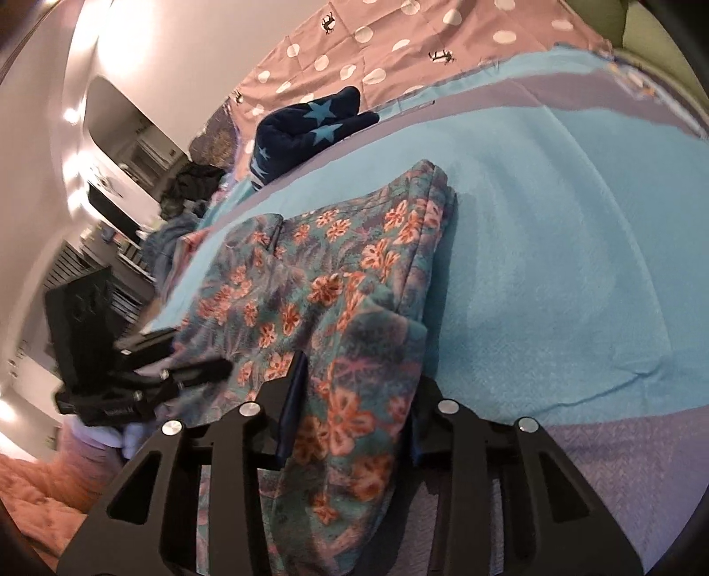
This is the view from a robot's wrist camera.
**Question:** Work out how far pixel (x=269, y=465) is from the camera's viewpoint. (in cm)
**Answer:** Around 6.6 cm.

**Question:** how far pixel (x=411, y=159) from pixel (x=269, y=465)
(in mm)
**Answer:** Around 215 mm.

